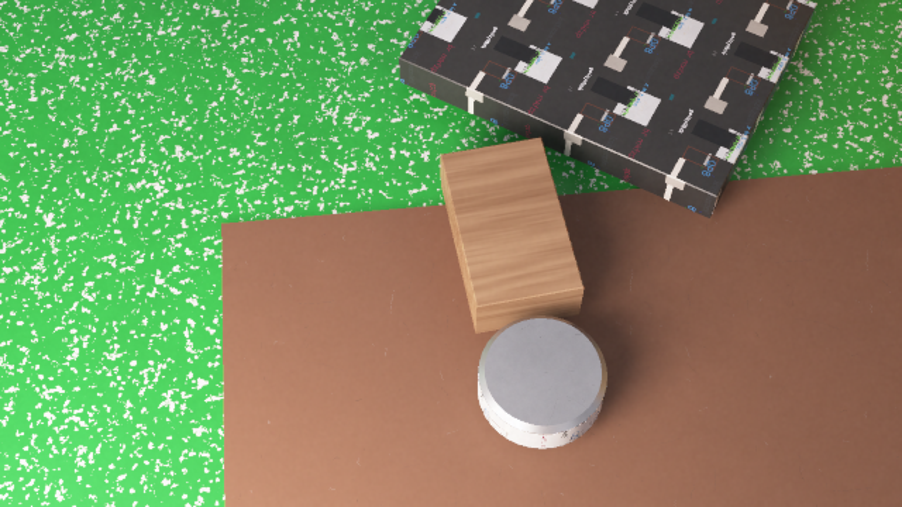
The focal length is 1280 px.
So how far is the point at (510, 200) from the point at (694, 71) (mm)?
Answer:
186 millimetres
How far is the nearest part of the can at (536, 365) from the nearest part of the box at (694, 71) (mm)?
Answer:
138 millimetres
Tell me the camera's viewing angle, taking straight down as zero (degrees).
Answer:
29 degrees
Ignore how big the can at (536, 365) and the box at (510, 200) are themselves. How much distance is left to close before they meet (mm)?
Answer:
9 millimetres
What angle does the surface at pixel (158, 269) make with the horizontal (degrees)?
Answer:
0 degrees
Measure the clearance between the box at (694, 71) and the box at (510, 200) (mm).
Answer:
20 millimetres
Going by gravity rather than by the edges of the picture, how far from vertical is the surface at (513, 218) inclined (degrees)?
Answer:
90 degrees
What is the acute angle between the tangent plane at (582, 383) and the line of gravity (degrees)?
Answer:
90 degrees
